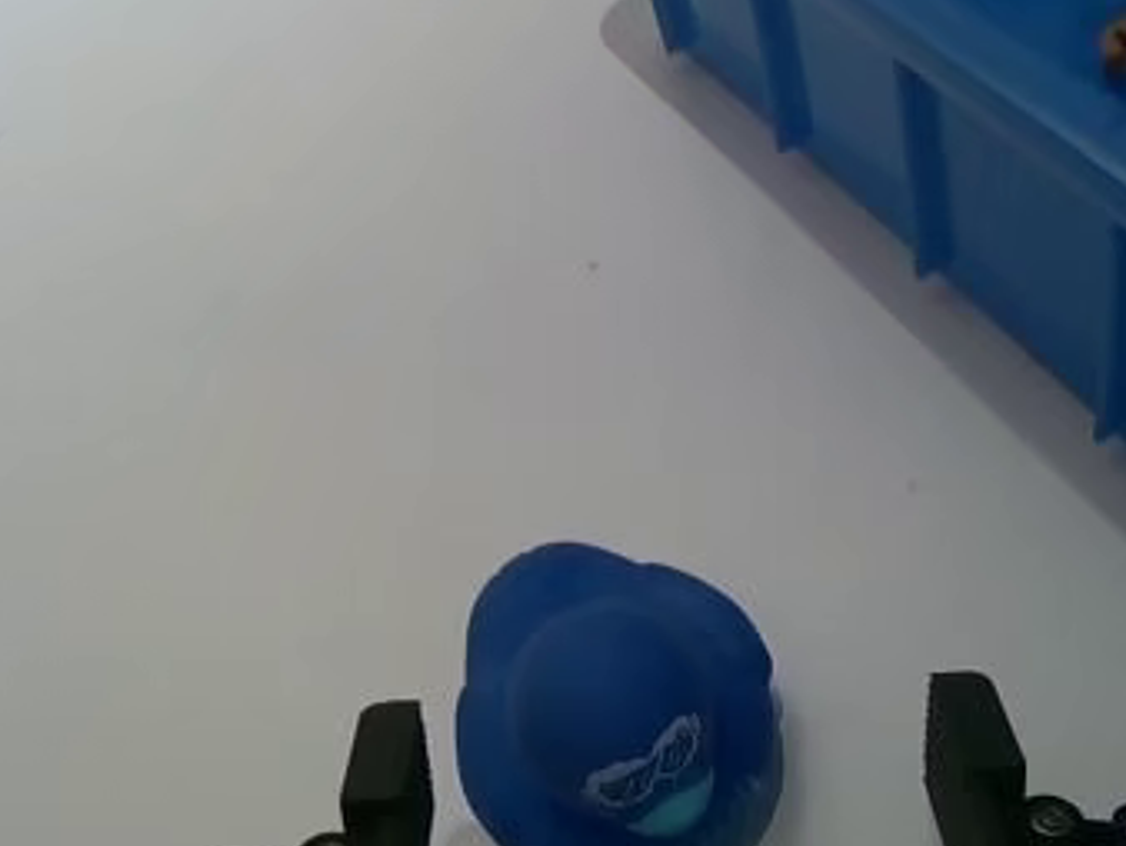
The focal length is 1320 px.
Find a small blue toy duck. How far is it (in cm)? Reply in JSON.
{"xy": [617, 717], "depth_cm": 15.3}
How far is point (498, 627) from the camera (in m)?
0.178
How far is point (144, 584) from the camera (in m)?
0.234
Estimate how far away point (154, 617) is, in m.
0.228
